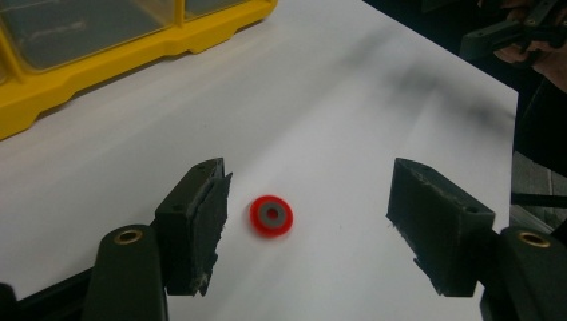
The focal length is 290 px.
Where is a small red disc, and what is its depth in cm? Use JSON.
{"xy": [270, 210], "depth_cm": 19.4}
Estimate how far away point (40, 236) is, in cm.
15.2
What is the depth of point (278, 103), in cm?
26.4
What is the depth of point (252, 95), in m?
0.259
